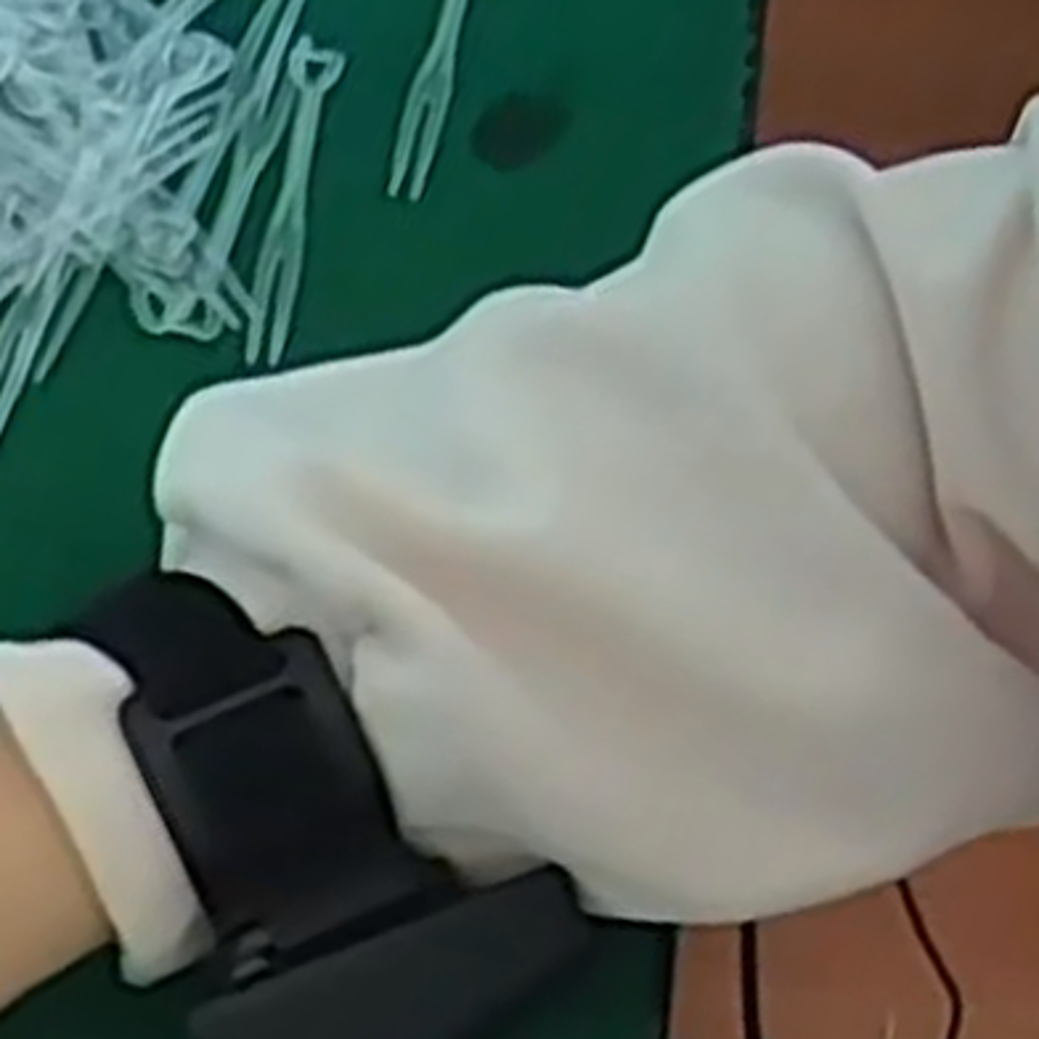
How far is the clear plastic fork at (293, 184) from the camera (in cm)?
48.1
